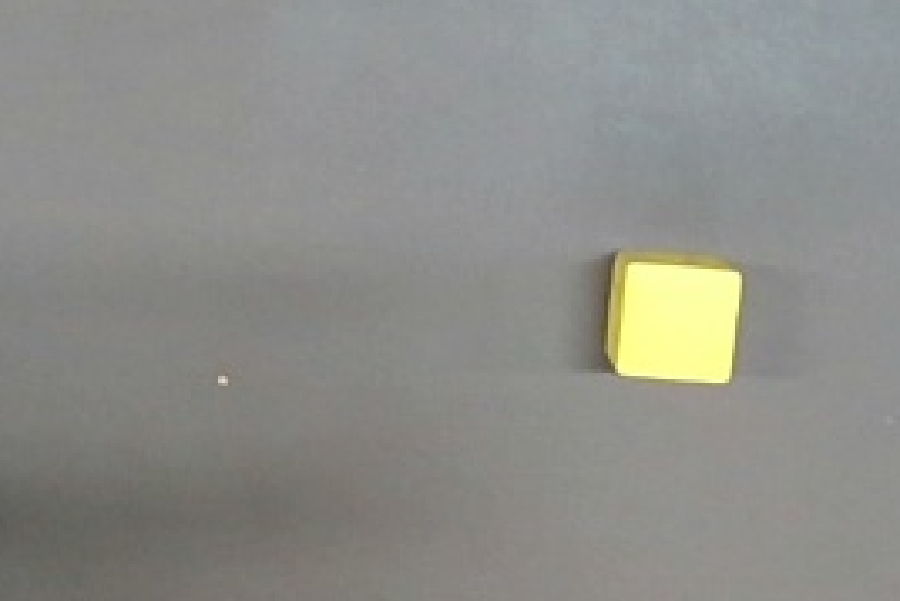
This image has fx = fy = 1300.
[request] Would the yellow block near (673, 300) make it through a 2.7 centimeters-wide passage? (yes/no)
[reply] No.
[request] how far away is the yellow block near (673, 300) from the camera in this shot
Answer in a sentence.
[reply] It's 55.8 centimeters away.
